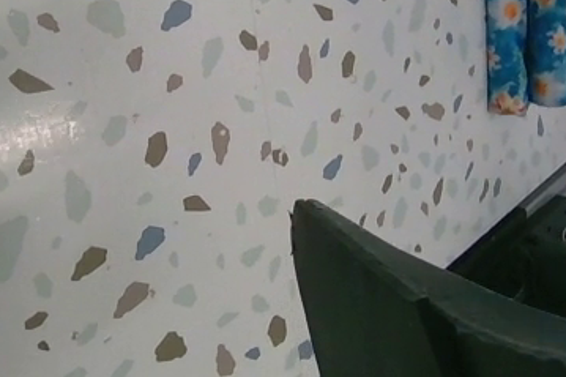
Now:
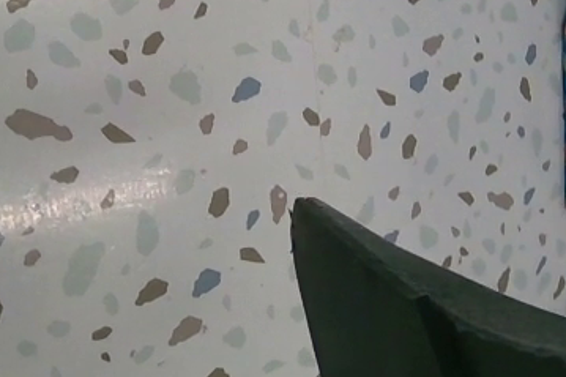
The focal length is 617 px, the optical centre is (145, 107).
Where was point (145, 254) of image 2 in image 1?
[78, 221]
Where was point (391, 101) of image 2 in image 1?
[329, 16]
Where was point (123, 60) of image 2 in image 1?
out of view
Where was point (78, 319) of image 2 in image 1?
[5, 309]
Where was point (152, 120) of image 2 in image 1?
[70, 61]
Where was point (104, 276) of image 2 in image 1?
[32, 254]
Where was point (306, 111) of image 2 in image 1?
[243, 34]
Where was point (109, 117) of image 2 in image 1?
[17, 62]
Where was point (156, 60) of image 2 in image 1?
out of view
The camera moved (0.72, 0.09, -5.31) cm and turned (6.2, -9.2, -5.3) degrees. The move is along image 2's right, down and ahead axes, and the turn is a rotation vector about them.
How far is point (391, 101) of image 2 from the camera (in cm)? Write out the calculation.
Match in image 1: (329, 16)
Lens distortion: small
Without the rotation = (329, 16) rotated by (-6.2, 9.2, 5.3) degrees = (446, 103)
Parallax in x = 446 − 391 = 55 px
Pixels from centre = 446 − 145 = 301 px
Depth = (focal length × move right − pixels from centre × move ahead) / parallax = (617 × 0.72 − 301 × (-5.31)) / 55 = (444.24 − (-1598.31)) / 55 = 2042.55 / 55 = 37.1 cm
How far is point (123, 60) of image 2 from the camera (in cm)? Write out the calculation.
Match in image 1: out of view, so can't triangulate
Depth by eye ≈ 29.3 cm
